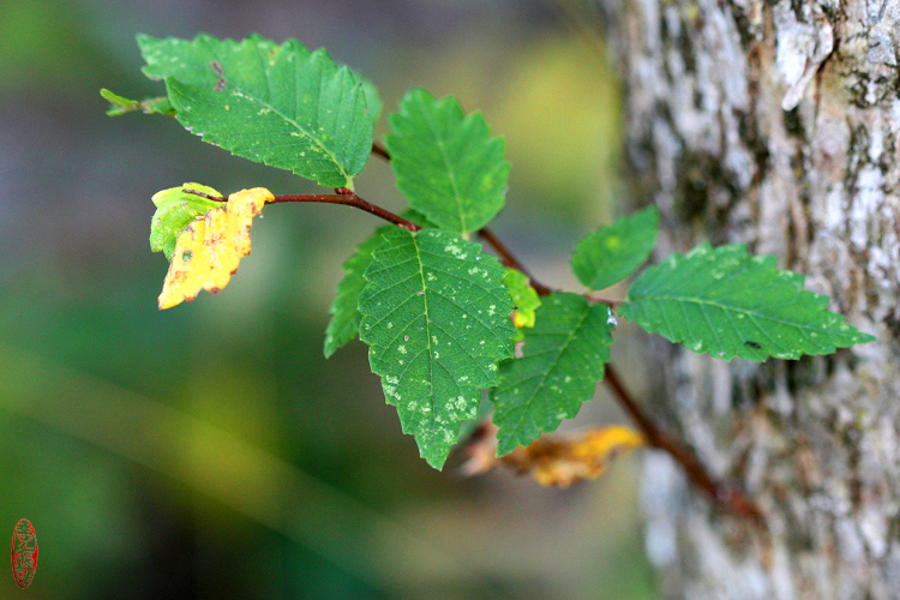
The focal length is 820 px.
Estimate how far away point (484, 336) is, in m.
0.15
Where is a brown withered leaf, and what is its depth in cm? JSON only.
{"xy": [552, 455], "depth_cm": 22.9}
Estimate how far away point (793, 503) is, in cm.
23.0
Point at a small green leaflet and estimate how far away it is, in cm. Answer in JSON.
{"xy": [735, 306], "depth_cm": 17.1}
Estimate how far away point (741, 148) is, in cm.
20.8
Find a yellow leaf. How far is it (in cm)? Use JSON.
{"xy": [213, 247], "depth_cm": 14.7}
